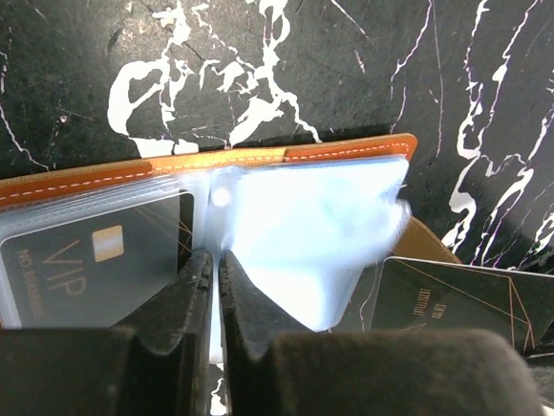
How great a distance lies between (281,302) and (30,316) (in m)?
0.09

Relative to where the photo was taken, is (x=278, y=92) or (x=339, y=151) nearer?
(x=278, y=92)

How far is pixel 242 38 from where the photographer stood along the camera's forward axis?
0.361 feet

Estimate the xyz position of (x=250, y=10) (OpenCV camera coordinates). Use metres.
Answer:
(-0.007, -0.051, 0.107)

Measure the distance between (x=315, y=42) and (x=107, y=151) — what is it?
0.07 metres

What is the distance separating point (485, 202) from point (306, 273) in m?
0.13

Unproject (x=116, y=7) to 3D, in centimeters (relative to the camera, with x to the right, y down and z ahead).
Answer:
(-3.6, -4.6, 8.9)

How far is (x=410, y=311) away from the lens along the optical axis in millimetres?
156

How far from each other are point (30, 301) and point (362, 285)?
12.2cm

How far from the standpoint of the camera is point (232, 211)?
0.431ft

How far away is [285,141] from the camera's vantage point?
0.14 m

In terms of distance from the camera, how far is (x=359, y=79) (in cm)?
14.1

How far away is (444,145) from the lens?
0.19 meters

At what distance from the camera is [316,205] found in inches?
5.75

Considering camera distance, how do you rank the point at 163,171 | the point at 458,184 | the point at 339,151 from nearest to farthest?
the point at 163,171 < the point at 339,151 < the point at 458,184

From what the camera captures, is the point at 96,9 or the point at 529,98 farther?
the point at 529,98

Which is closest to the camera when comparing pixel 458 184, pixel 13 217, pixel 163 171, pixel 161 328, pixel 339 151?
pixel 161 328

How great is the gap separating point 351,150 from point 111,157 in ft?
0.28

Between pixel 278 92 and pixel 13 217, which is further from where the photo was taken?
pixel 278 92

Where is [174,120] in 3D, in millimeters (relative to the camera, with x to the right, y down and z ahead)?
(-29, -24, 113)

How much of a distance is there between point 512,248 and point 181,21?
0.28m

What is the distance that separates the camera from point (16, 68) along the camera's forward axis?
0.08 meters

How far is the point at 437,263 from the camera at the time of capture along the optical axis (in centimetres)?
14.2
